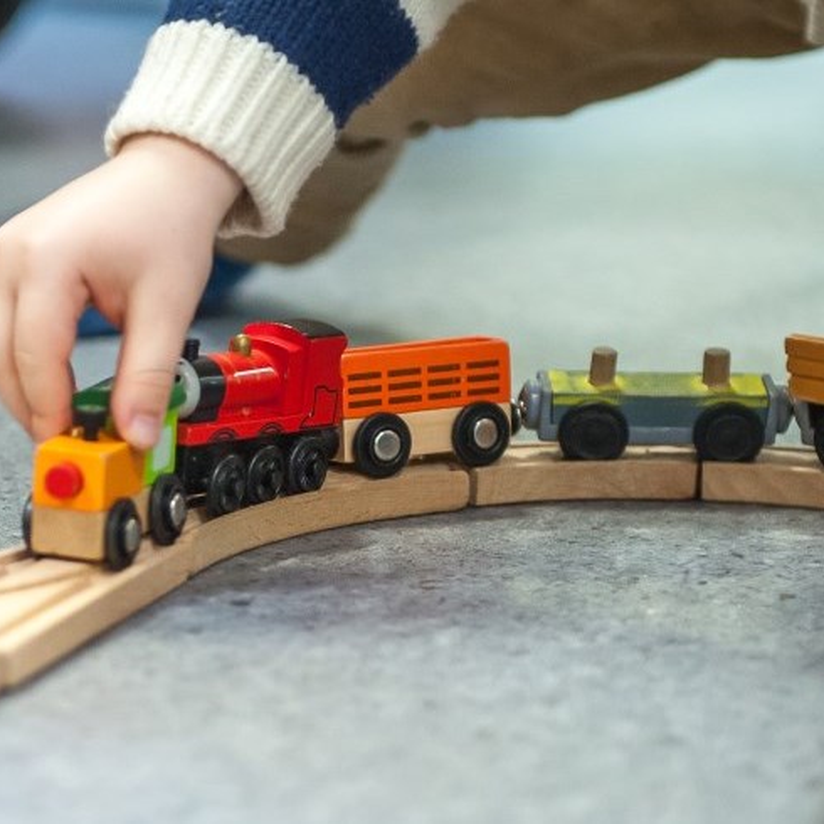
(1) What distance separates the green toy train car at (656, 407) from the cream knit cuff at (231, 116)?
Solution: 21.6 centimeters
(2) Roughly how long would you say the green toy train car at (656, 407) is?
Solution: 9.1 centimeters
